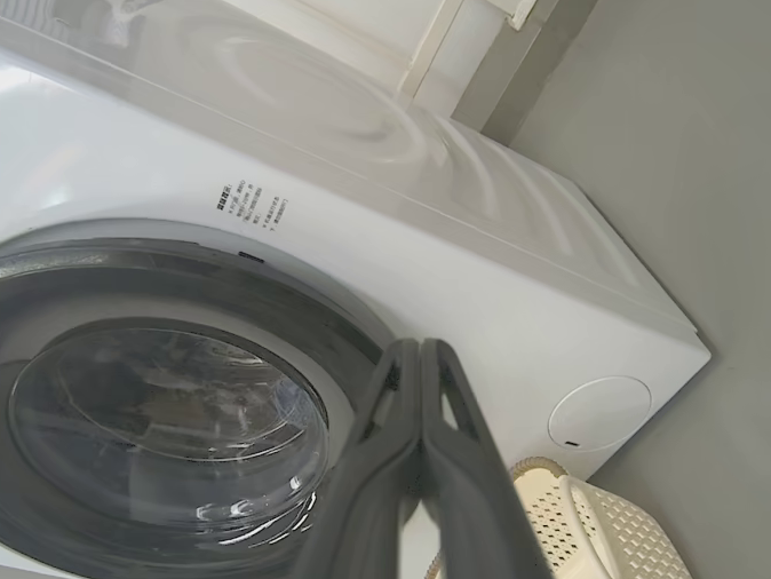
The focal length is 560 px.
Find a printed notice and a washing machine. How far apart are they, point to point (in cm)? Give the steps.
Printed notice: at (248, 203), depth ≈ 39.1 cm
Washing machine: at (111, 222), depth ≈ 38.8 cm
Offset in the image plane ≈ 9.6 cm
Depth offset = 39.1 - 38.8 = 0.3 cm
Straight-line distance = √(offset in the image plane² + depth offset²) = √(9.6² + 0.3²) = 9.6 cm
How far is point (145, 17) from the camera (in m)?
0.481
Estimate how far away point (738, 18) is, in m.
0.670
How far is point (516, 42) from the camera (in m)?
1.014
